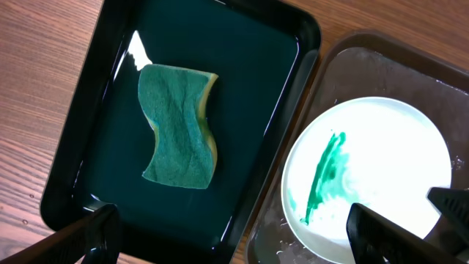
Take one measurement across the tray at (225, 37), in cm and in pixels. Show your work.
True size ≈ 19.3 cm
Edges: (77, 87), (276, 151)
Size in the image = √((276 - 77)² + (151 - 87)²) = 209 px
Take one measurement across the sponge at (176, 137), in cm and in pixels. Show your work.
True size ≈ 11.1 cm
Edges: (176, 186), (177, 67)
Size in the image = √((177 - 176)² + (186 - 67)²) = 119 px
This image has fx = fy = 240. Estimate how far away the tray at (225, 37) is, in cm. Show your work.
Distance from the camera = focal length × true size / size in the image = 240 × 19.3 / 209 = 22.2 cm
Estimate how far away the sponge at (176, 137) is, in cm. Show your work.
Distance from the camera = focal length × true size / size in the image = 240 × 11.1 / 119 = 22.4 cm
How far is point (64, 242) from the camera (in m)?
0.066
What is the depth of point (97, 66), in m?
0.219
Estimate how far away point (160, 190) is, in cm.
25.9
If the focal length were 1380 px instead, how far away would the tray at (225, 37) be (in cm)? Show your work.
Distance from the camera = focal length × true size / size in the image = 1380 × 19.3 / 209 = 127.4 cm
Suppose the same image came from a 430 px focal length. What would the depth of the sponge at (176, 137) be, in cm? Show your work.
Distance from the camera = focal length × true size / size in the image = 430 × 11.1 / 119 = 40.1 cm
